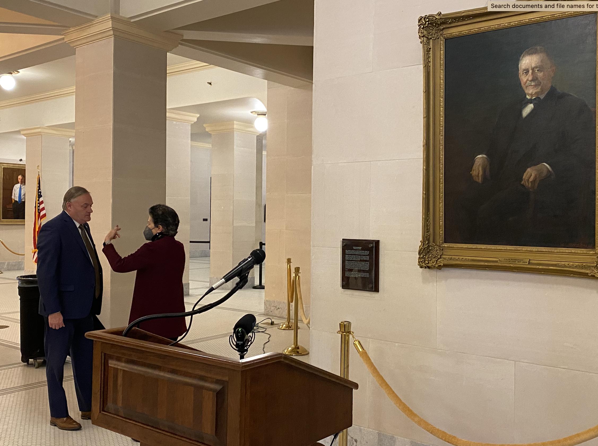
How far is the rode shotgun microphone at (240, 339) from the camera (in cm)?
246.3
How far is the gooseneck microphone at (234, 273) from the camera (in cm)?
256.6
